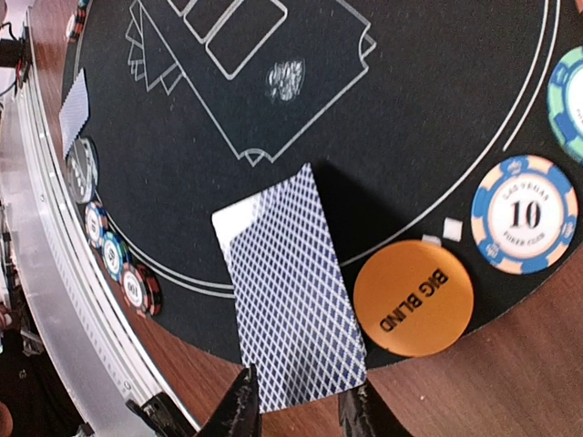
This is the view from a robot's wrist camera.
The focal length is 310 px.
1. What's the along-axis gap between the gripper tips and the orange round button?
That'd be 0.027 metres.
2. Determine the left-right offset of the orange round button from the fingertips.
0.043 metres right, approximately.
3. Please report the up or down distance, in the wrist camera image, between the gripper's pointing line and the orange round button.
A correction of 0.016 metres up.
